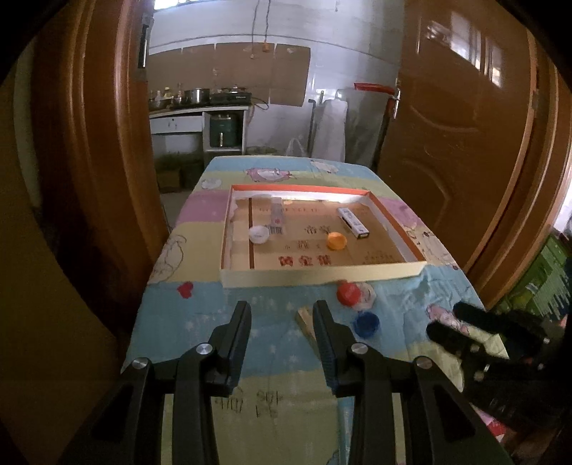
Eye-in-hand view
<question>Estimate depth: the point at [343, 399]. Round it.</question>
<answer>17cm</answer>
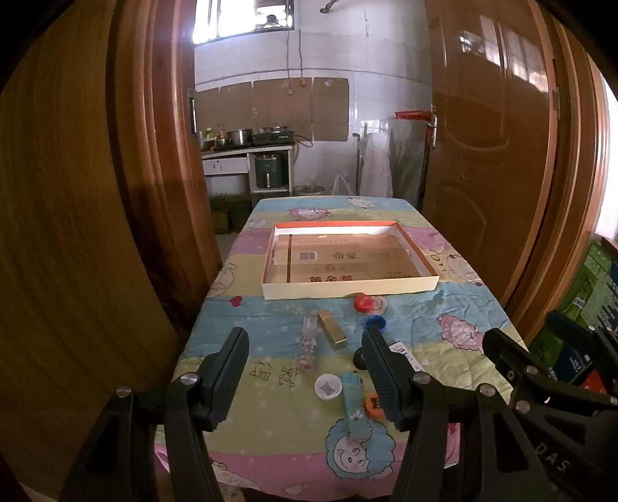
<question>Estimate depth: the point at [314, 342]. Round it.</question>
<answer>29cm</answer>
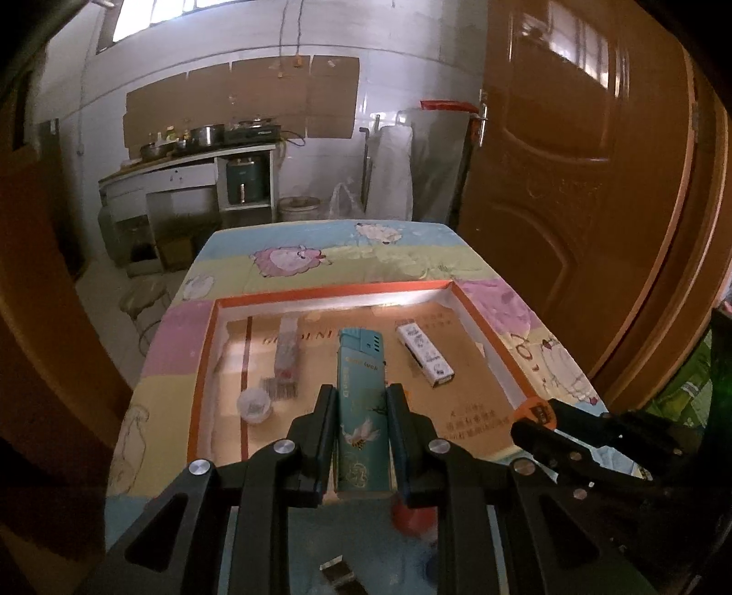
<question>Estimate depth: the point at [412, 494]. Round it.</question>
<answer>6cm</answer>
